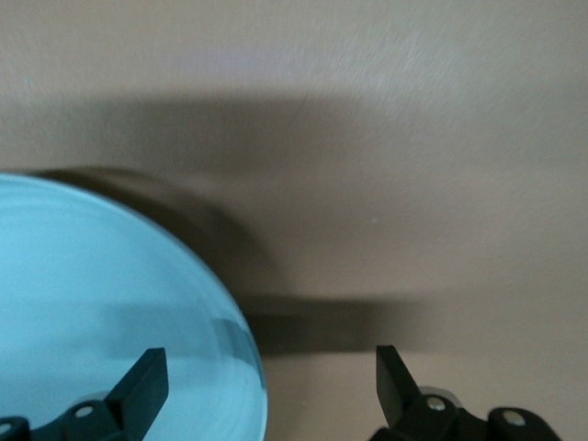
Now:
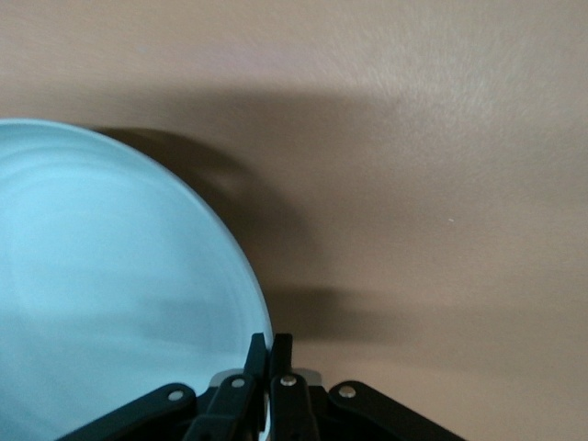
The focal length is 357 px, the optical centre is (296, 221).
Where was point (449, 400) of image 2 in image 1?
hidden
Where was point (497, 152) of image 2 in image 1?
[410, 145]
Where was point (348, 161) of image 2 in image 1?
[260, 171]
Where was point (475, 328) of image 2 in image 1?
[419, 325]
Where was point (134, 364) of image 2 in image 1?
hidden
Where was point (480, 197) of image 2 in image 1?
[401, 193]
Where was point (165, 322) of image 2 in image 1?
[101, 360]
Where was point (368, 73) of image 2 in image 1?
[265, 77]
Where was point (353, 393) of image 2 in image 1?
on the gripper
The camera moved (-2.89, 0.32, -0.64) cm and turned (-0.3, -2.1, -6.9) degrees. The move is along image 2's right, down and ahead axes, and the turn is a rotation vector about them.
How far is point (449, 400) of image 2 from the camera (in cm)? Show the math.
In image 1: hidden, so can't triangulate
Depth by eye ~ 18.2 cm
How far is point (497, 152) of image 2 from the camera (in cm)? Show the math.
In image 1: (410, 145)
Lens distortion: small
With the camera's turn undone = (410, 145) rotated by (0.3, 2.1, 6.9) degrees = (433, 157)
Disparity in x = 433 - 497 = -64 px
Pixels from centre = 433 - 296 = 137 px
Depth = (focal length * move right - pixels from centre * move ahead) / disparity = (357 * (-2.89) - 137 * (-0.64)) / (-64) = (-1031.73 - (-87.68)) / (-64) = -944.05 / (-64) = 14.8 cm
